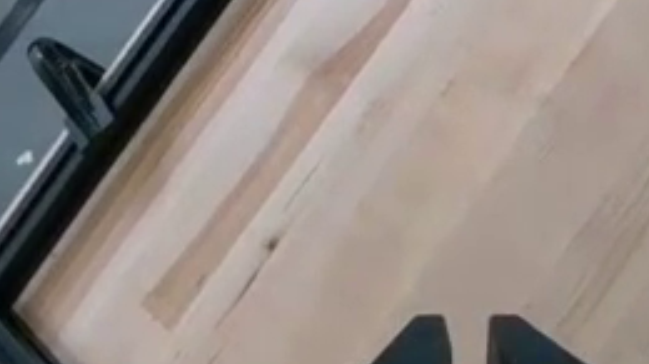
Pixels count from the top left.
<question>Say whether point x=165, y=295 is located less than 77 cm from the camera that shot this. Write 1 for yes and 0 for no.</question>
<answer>1</answer>
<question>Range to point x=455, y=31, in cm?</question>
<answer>38.1 cm</answer>
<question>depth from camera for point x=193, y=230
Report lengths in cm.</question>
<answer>41.5 cm</answer>
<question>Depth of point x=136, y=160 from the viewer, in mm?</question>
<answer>446 mm</answer>
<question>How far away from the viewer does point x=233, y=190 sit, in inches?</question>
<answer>16.2 in</answer>
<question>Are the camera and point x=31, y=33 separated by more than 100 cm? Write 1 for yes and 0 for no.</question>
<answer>1</answer>
